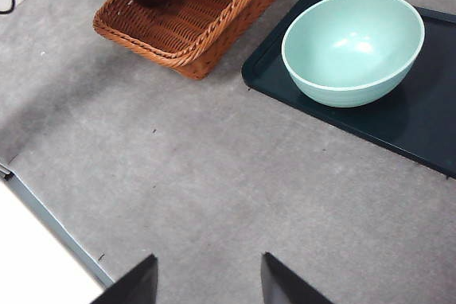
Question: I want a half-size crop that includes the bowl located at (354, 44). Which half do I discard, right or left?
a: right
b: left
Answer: b

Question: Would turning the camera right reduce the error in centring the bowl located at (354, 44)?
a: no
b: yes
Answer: b

